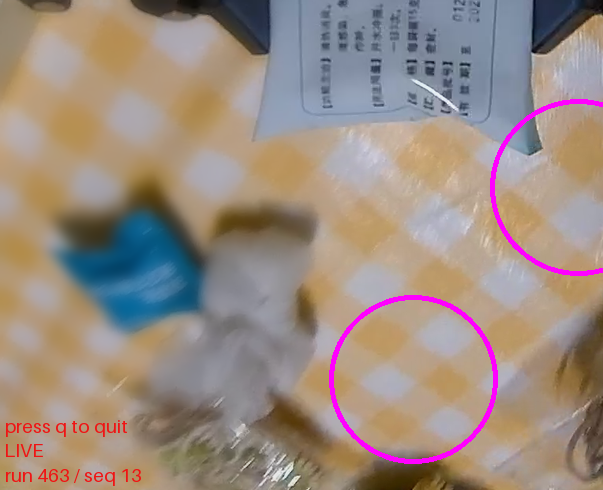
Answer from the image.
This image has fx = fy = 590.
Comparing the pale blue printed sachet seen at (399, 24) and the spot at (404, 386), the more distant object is the spot at (404, 386).
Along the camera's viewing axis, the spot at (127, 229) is 9 inches out.
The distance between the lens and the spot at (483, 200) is 8 inches.
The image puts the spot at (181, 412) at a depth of 11 inches.
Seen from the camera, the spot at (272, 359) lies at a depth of 9 inches.
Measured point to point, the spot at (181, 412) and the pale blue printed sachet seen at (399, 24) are 8 inches apart.
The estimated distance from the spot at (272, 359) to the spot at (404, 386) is 3 inches.
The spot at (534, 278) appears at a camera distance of 9 inches.
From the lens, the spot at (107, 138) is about 9 inches away.
